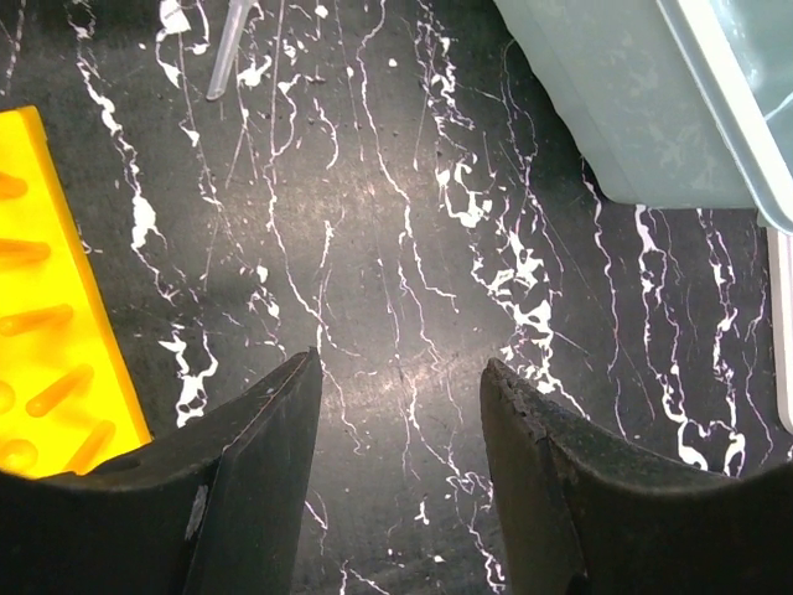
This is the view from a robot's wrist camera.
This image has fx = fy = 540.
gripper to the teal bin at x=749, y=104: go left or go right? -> Right
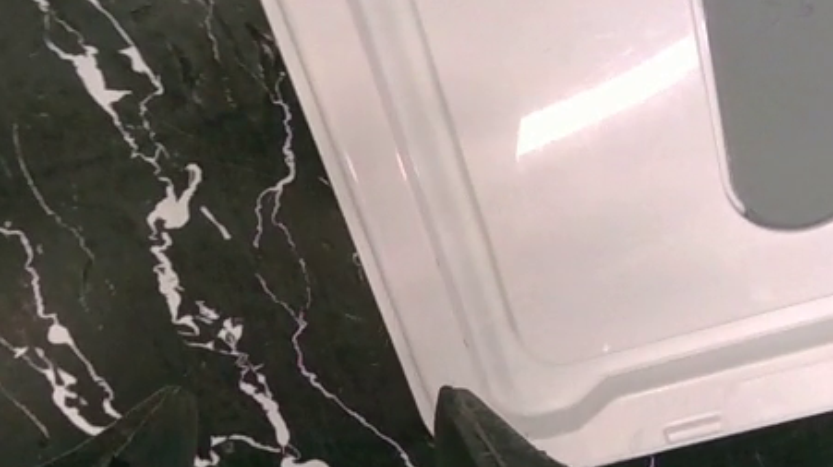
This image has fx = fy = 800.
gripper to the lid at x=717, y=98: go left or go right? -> Right
